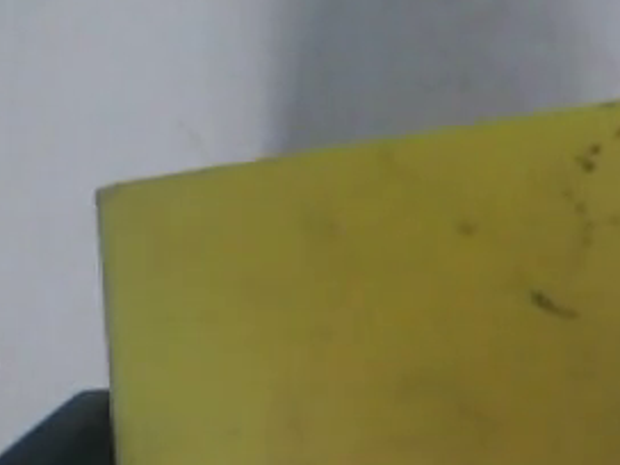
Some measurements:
1. Point (422, 215) is how far from the camera, in centimetres? Tell me briefly.
Somewhere near 11.5 centimeters.
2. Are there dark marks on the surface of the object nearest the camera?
Yes, a few dark marks
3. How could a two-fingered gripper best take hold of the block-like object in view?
Pinch it by two opposite sides
4. Compute the depth of point (368, 286) in camera coordinates. In centimetres, please. Tell me briefly.
Maybe 11.4 centimeters.
5. At what distance from the camera does the yellow cube at (418, 406) appear, in centimetres? Tell me briefly.
Roughly 11.1 centimeters from the viewpoint.
6. In this image, is point (238, 33) over 60 centimeters away from the camera?
Nope
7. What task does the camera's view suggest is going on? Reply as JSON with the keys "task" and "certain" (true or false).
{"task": "approaching or handling a block-like object", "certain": false}
